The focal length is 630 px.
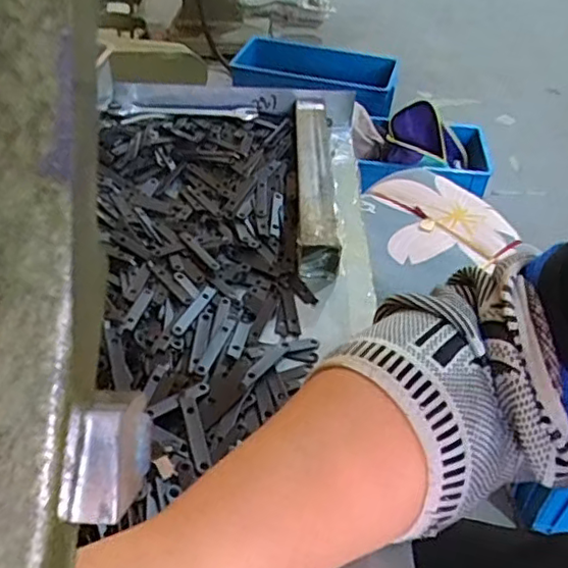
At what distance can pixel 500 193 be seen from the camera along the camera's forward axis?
208.4 centimetres

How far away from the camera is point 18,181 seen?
0.324 feet

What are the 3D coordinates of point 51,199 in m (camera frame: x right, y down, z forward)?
(-0.037, -0.013, 0.099)

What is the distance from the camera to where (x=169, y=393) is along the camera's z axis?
0.363m

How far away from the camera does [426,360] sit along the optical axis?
0.288m

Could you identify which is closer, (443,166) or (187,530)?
(187,530)

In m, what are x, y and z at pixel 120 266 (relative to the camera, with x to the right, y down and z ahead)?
(-0.115, -0.012, 0.443)

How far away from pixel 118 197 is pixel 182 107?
15.7cm

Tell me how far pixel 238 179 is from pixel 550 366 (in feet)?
1.094

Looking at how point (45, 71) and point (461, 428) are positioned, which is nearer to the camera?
point (45, 71)

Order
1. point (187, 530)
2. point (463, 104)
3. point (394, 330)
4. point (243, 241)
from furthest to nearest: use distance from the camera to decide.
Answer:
point (463, 104) → point (243, 241) → point (394, 330) → point (187, 530)

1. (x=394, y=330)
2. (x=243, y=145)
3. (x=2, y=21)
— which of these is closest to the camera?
(x=2, y=21)

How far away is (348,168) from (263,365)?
0.281 meters

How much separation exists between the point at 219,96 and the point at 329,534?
48.4 cm

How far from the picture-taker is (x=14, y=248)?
10.0cm

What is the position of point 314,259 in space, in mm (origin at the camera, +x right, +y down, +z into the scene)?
(22, -18, 460)

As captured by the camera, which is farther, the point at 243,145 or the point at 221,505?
the point at 243,145

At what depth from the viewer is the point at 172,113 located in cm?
61.8

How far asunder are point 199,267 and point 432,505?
0.245 metres

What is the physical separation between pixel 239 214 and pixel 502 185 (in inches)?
69.06

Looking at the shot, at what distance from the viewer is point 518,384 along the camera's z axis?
0.285 meters

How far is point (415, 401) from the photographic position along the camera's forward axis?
0.900ft

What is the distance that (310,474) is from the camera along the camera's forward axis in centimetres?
23.9
